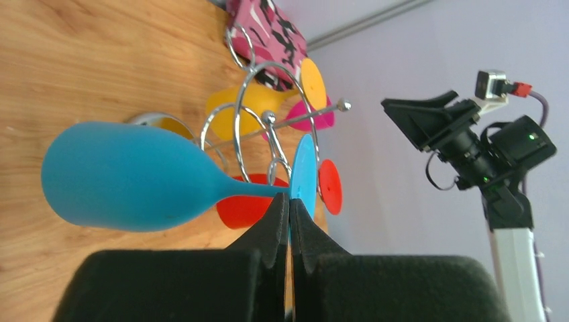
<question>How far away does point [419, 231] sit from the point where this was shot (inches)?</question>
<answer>34.1</answer>
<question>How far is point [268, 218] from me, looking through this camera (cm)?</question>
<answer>10.6</answer>
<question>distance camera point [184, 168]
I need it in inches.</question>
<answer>6.0</answer>
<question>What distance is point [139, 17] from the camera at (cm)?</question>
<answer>46.3</answer>
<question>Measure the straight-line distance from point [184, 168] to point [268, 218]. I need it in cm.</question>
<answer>6.9</answer>
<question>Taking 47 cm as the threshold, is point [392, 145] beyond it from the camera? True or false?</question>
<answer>true</answer>
